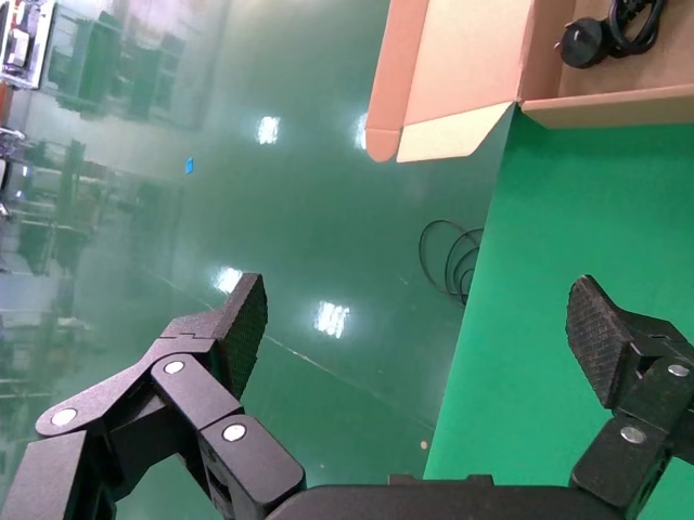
How far off is the point at (512,238) from whoever took this picture? 0.41 metres.
How far off is the point at (412,379) from whoever took this picture? 1.29 metres.
How far off is the point at (542,281) from whoever took this picture? 0.38 metres.
How far off is the point at (274,178) from whoever took this picture? 1.85 metres.
How far off is the point at (78,237) from whoever took this picture? 3.47 metres.
